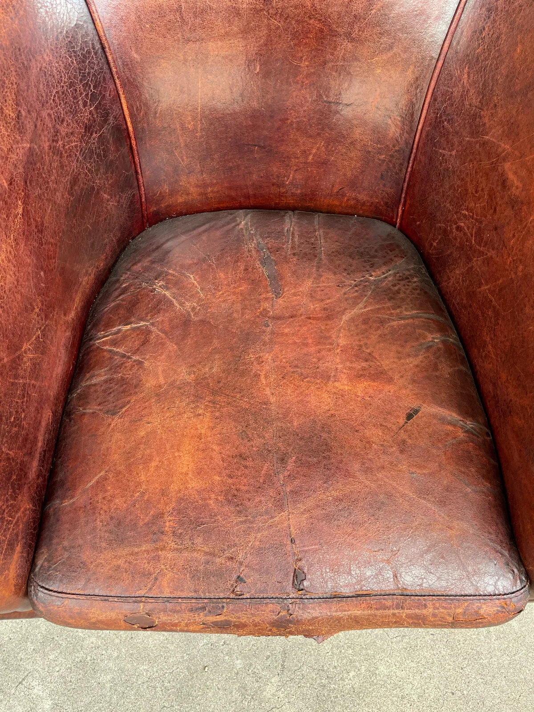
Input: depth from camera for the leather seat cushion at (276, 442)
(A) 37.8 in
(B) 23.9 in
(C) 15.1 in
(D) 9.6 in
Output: (A) 37.8 in
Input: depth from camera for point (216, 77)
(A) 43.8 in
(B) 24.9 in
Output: (A) 43.8 in
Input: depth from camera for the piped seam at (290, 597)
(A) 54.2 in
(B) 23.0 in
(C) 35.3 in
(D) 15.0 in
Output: (C) 35.3 in
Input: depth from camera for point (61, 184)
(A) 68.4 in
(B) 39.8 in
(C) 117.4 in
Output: (B) 39.8 in
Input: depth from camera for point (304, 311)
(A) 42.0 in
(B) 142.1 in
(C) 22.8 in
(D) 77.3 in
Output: (A) 42.0 in
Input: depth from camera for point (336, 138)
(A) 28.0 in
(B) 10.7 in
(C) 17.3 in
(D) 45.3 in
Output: (D) 45.3 in
